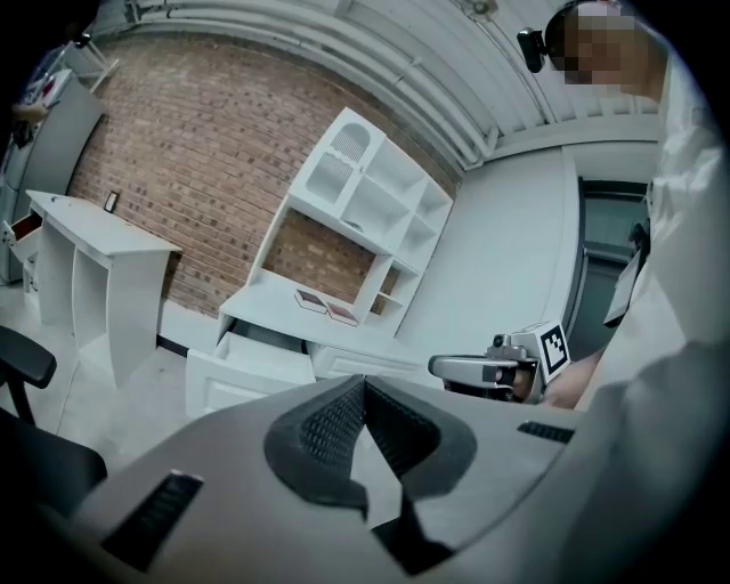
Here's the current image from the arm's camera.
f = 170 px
(1) please estimate depth for the open drawer at 245,363
Solution: 55.1 cm
